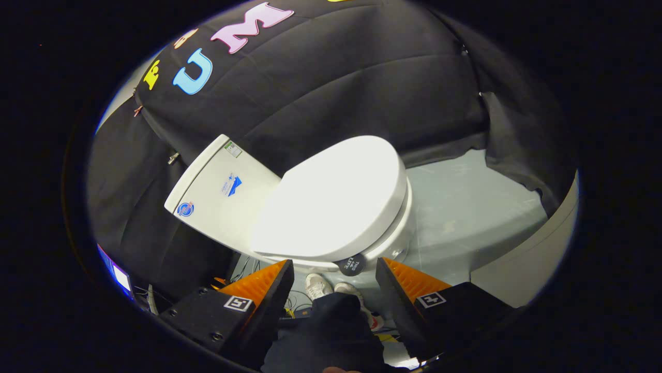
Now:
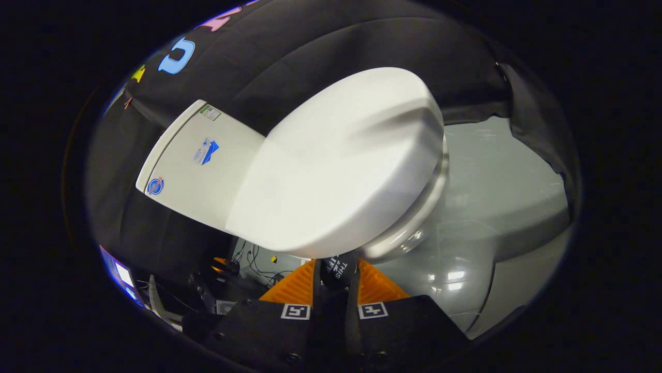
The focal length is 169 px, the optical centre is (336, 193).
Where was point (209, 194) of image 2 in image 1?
[235, 220]
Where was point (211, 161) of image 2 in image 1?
[236, 194]
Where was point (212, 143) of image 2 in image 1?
[236, 178]
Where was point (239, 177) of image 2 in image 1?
[259, 209]
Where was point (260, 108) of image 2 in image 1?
[271, 147]
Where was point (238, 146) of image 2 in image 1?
[259, 184]
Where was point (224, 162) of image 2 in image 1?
[247, 196]
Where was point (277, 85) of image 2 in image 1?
[288, 128]
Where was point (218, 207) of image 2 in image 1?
[241, 232]
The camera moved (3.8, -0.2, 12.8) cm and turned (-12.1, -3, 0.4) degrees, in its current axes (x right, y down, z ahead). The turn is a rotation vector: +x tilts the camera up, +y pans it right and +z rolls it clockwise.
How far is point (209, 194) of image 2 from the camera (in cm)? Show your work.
Same point in image 1: (235, 220)
Lens distortion: too large to triangulate
Estimated depth ≈ 34.7 cm
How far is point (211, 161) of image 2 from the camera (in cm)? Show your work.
Same point in image 1: (236, 194)
Lens distortion: too large to triangulate
Estimated depth ≈ 35.6 cm
